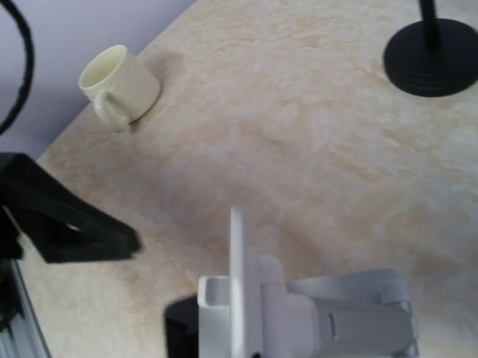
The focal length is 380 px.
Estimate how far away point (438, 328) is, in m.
0.249
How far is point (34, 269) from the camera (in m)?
0.492
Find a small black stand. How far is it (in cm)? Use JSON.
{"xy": [430, 57], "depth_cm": 36.0}
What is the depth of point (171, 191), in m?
0.449
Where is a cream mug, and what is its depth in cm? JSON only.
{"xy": [122, 89], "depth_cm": 52.2}
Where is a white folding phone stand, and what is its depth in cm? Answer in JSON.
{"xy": [255, 315], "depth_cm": 9.2}
